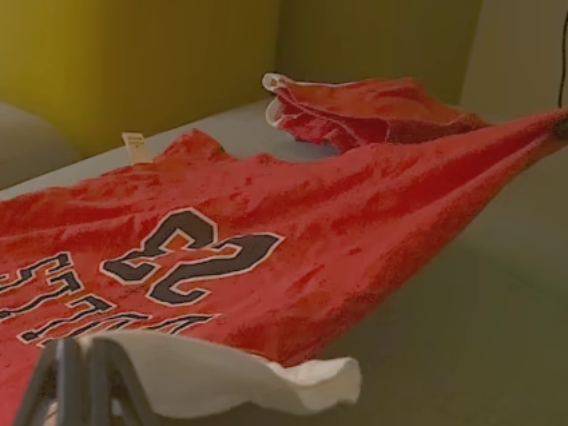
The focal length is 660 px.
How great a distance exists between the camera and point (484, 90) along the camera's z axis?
3.656ft

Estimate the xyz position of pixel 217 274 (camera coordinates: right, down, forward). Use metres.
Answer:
(-0.038, 0.035, 0.386)

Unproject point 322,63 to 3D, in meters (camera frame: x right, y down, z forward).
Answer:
(0.046, -0.205, 0.995)

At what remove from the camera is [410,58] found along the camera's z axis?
986 millimetres

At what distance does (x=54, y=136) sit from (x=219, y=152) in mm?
357

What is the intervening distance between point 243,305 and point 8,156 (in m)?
0.512

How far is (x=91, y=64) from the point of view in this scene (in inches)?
32.74

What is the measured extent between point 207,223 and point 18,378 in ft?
0.590

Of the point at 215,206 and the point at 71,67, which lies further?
the point at 71,67

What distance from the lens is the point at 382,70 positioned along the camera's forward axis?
954 millimetres

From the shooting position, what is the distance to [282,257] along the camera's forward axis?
0.396 meters

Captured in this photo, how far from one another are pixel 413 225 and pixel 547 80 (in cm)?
75.3

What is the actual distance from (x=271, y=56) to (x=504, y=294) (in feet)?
2.057

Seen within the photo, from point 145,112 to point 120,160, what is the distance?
0.269 m

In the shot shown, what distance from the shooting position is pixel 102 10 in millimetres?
807

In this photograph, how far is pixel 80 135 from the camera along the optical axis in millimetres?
870

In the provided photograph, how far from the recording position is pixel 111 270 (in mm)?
396

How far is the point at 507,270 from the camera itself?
488 mm

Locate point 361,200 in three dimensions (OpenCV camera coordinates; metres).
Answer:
(0.043, -0.006, 0.425)
